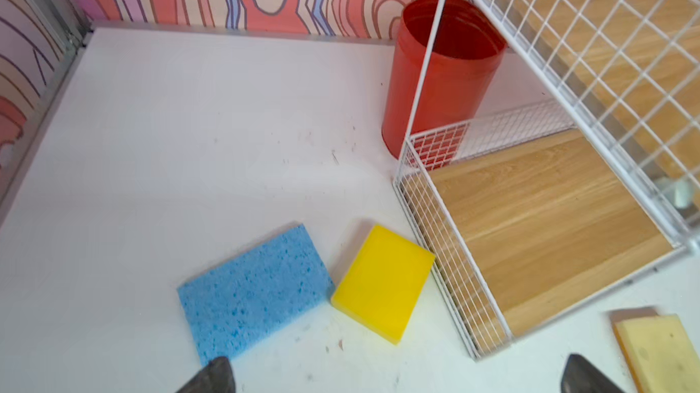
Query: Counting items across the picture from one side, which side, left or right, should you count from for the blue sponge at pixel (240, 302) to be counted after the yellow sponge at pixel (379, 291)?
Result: Right.
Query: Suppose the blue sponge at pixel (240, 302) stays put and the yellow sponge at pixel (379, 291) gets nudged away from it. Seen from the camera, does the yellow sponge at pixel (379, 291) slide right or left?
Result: Right.
